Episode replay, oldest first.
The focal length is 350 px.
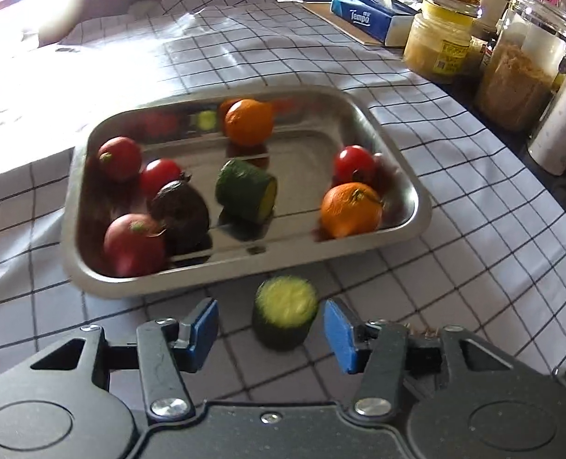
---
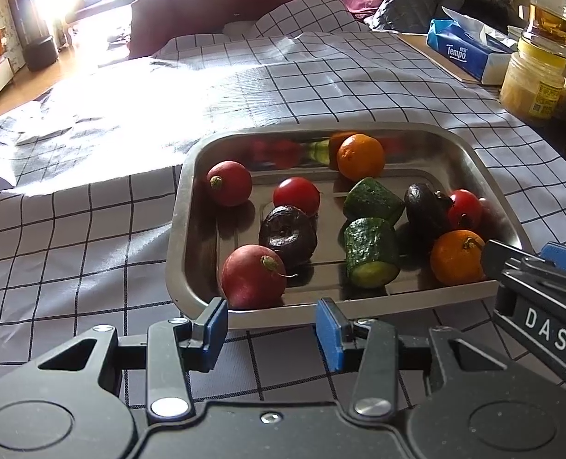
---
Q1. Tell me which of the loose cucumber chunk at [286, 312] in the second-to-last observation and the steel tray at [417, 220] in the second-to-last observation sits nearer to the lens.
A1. The loose cucumber chunk.

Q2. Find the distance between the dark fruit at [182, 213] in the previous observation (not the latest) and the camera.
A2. 21.3 cm.

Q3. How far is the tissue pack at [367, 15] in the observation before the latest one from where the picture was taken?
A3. 46.2 cm.

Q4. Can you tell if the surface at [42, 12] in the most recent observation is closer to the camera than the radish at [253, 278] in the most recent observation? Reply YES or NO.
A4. NO.

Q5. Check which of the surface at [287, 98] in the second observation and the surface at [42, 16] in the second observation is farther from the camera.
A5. The surface at [42, 16] in the second observation.

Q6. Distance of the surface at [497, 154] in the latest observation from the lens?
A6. 31.9 cm.

